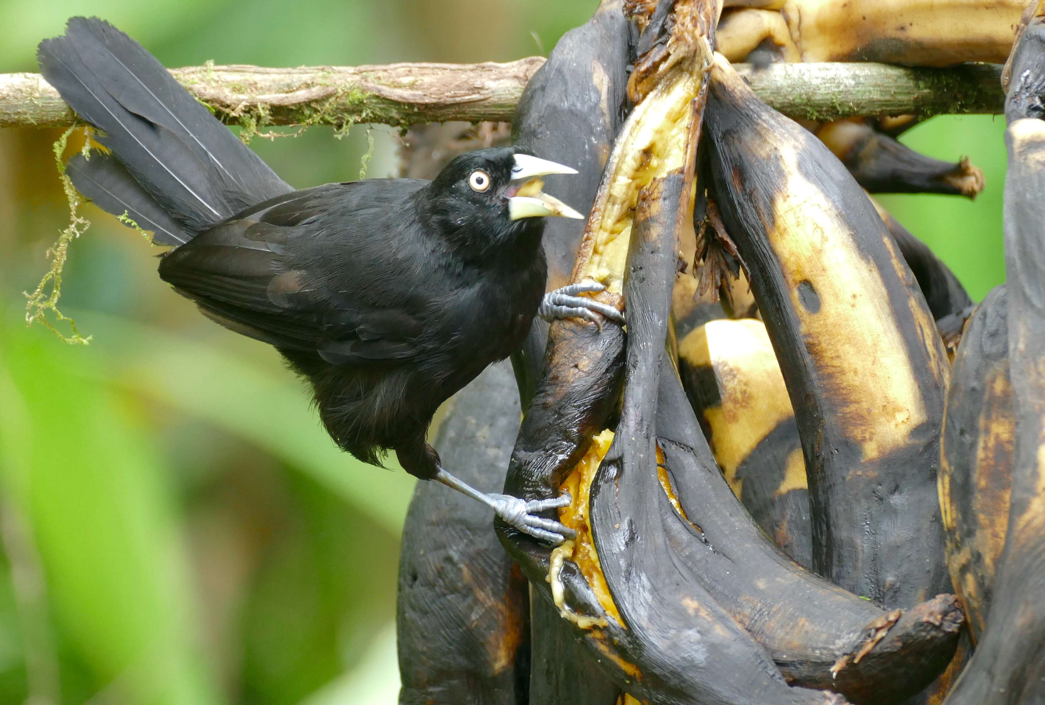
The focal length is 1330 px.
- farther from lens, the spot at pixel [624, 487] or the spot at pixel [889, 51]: the spot at pixel [889, 51]
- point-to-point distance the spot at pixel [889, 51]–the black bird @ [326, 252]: 8.1 inches
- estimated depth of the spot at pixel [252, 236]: 18.0 inches
